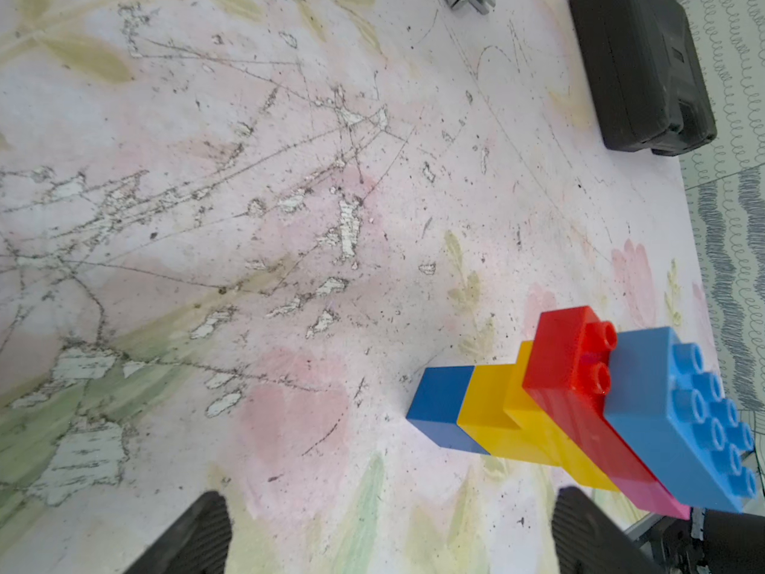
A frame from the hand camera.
- Is the blue square lego brick at <671, 415> still farther away than 2 inches along the line the tool tip is pointing? Return JSON.
- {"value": false}
- Is the yellow block at <530, 417> still farther away than 5 inches along the line the tool tip is pointing? Return JSON.
- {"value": false}
- Distance and direction, both horizontal and vertical, from the gripper's aim to the blue square lego brick at <671, 415> in inches? No need to be exact. Return JSON. Use signs: + is left and down.
- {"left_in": -3, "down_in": 0}
- Side offset from my fingertips to the yellow block at <530, 417> in inches? No need to be exact. Return JSON. Positive means left.
- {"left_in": -2}
